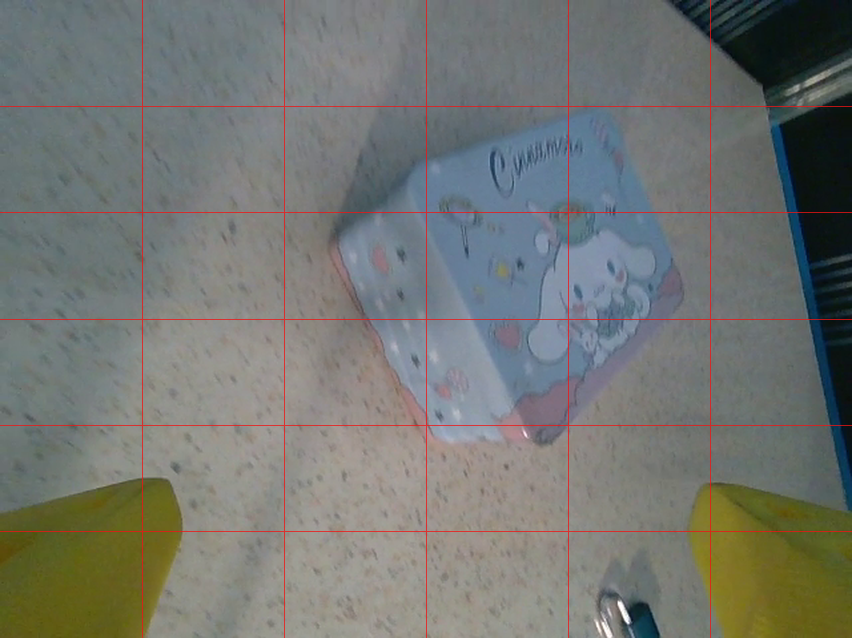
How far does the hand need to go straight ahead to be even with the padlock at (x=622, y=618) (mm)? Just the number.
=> 139
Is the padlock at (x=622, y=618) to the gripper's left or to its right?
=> right
